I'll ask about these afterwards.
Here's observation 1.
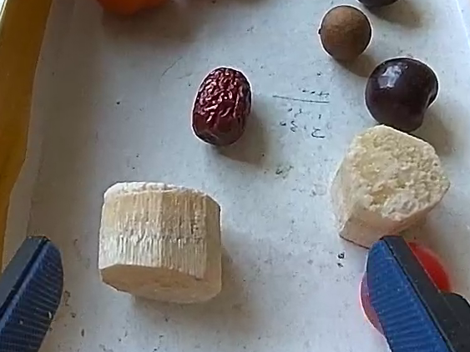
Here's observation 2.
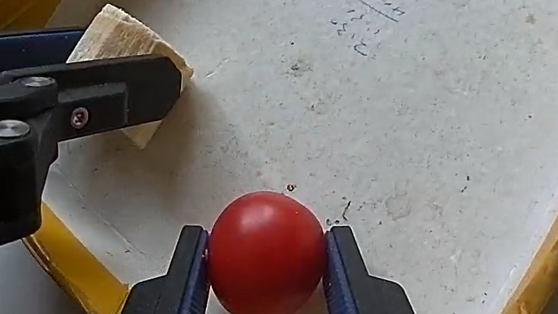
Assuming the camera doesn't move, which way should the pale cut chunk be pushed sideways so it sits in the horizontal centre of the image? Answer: right
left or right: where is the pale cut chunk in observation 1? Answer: left
